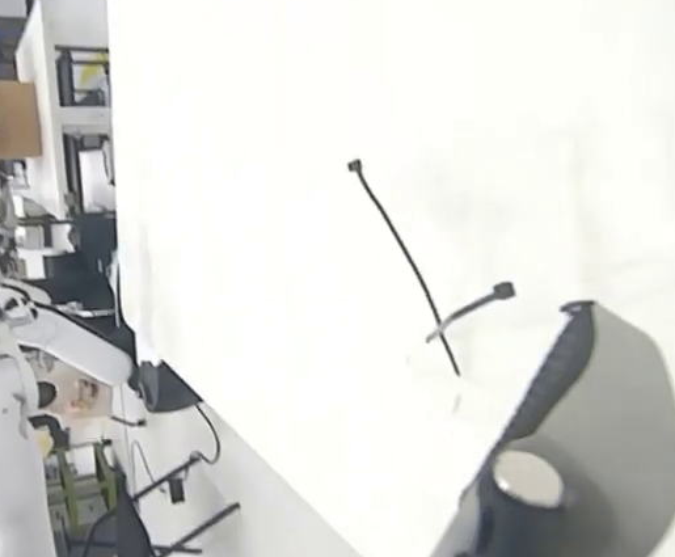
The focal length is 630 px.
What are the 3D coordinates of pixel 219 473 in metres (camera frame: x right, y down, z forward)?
(-0.475, 0.799, 2.320)

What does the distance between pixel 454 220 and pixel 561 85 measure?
0.065 m

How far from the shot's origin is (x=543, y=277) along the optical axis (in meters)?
0.234

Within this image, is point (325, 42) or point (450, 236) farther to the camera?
point (325, 42)

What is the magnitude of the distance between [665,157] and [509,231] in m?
0.057

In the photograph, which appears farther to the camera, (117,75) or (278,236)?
(117,75)

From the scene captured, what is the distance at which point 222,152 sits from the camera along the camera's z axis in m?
0.467

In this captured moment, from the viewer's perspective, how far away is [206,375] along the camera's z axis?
53.6cm

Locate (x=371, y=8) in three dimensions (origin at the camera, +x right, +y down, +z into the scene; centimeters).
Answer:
(1.3, -12.8, 30.3)

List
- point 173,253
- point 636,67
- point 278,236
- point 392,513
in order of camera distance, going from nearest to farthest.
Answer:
point 636,67 < point 392,513 < point 278,236 < point 173,253

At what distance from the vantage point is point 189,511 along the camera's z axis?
107.56 inches

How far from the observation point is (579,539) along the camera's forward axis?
3.05 inches

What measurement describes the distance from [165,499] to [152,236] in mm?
2752

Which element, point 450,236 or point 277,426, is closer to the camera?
point 450,236

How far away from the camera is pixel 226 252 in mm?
475

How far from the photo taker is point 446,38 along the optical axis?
0.870 feet

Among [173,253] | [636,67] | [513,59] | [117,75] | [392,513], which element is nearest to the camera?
[636,67]

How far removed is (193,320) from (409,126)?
1.096 ft

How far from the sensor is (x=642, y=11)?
0.662 feet

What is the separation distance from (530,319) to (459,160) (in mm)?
71

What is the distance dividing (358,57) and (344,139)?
0.134 ft

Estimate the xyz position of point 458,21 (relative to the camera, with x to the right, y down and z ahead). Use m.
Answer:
(0.045, -0.101, 0.260)

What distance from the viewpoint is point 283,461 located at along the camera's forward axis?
41.8cm
